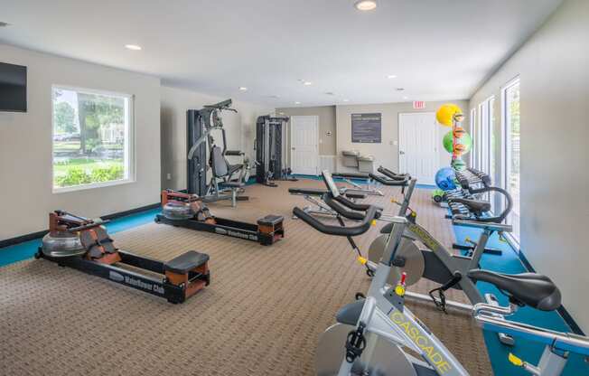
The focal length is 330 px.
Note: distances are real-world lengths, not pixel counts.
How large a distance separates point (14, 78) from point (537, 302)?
5108 mm

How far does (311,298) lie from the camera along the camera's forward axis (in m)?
2.73

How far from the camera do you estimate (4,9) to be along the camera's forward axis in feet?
9.20

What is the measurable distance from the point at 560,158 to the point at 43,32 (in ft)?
16.2

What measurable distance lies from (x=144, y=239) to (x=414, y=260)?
3.32 metres

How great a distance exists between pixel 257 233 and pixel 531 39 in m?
3.67

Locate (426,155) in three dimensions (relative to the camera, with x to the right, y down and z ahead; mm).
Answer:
(3805, -948, 9484)

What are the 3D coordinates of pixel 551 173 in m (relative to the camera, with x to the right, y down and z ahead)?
(2.19, -0.13, 2.80)

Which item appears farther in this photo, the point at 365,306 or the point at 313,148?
the point at 313,148

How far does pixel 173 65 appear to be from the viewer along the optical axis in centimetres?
490

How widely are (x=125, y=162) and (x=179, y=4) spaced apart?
3653 mm

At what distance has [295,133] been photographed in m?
11.4

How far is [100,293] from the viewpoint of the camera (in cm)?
280

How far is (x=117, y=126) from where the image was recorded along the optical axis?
5.49 meters

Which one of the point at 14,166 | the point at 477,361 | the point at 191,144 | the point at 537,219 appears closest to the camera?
the point at 477,361

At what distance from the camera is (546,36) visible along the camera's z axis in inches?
117

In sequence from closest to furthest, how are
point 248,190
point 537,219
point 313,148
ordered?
point 537,219, point 248,190, point 313,148

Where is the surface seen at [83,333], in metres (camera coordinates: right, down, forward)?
(-1.41, 0.98, 2.21)

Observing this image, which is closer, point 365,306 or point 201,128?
point 365,306

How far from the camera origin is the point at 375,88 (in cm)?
699

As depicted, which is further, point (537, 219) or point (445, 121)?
point (445, 121)

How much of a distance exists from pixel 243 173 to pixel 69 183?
323cm

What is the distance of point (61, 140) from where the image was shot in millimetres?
4621
